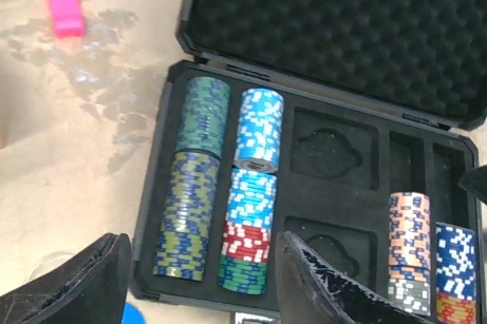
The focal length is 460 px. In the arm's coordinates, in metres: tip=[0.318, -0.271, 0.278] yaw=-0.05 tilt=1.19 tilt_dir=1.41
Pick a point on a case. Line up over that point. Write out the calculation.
Case: at (359, 8)
Where the gripper would land: (129, 296)
Gap right in the image ≈ 0.188 m
Gap up in the image ≈ 0.263 m
Image right, in the arm's axes = (cos(yaw), sin(yaw)) = (cos(-0.05), sin(-0.05)) = (0.999, -0.050)
Image up, in the arm's axes = (-sin(yaw), cos(yaw)) = (0.050, 0.999)
Move = gap right × image right + gap up × image up = 0.188 × (0.999, -0.050) + 0.263 × (0.050, 0.999) = (0.201, 0.253) m
New position = tip + move = (0.318, -0.271) + (0.201, 0.253) = (0.519, -0.018) m
Length of the move = √(0.201² + 0.253²) = 0.323 m
Lined up already (within 0.02 m)? 0.323 ≥ 0.02, so no
